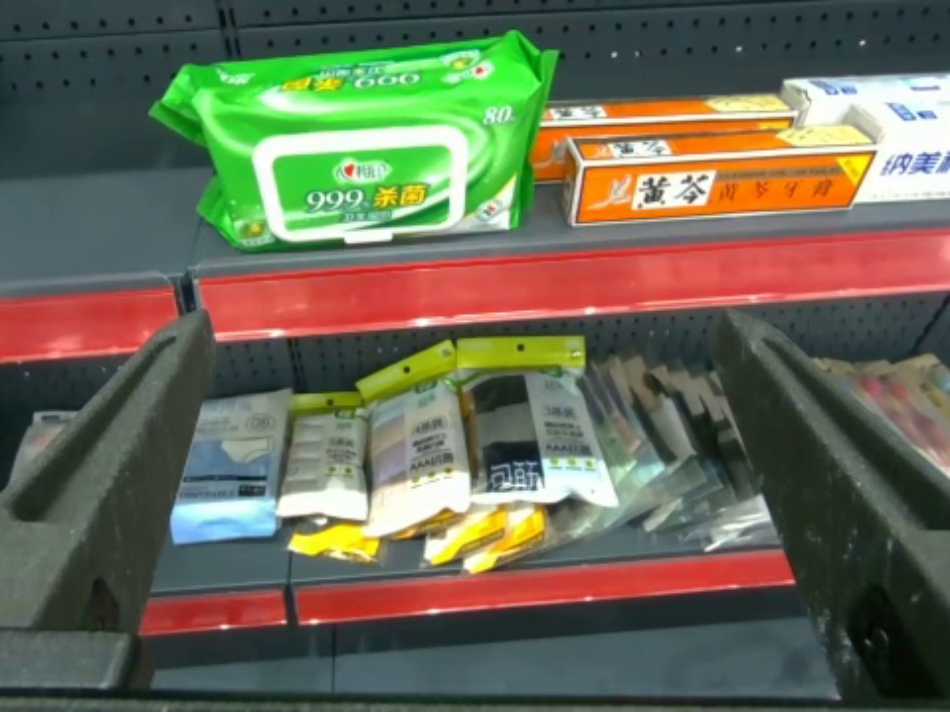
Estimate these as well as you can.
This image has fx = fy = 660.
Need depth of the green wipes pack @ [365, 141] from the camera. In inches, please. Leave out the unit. 13.4
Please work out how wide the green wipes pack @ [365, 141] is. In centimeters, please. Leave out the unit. 10.6
